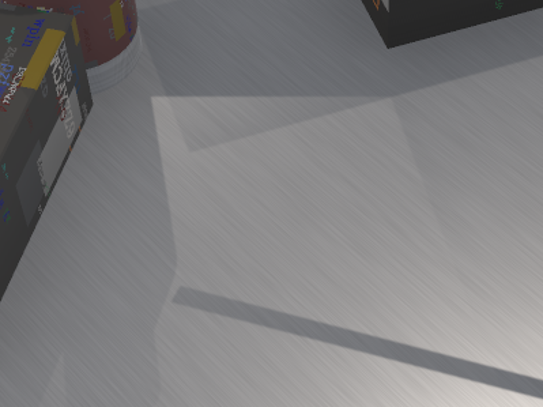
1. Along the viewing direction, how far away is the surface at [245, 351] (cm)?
51.6 cm
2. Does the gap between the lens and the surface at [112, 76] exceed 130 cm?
nope
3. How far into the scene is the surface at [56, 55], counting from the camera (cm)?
54.5 cm
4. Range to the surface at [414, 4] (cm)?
59.2 cm
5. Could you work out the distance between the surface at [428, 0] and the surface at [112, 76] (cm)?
13.2 cm
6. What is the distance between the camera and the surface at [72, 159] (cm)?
57.7 cm
